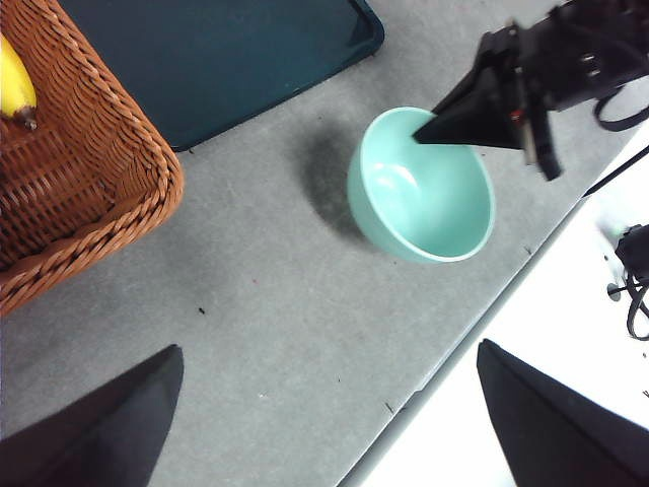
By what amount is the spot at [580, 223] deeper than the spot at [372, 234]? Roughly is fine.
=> 161mm
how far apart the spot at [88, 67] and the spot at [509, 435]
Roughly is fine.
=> 294mm
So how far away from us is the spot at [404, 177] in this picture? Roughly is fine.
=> 397mm
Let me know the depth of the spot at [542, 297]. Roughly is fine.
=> 445mm
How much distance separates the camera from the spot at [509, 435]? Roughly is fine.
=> 104mm
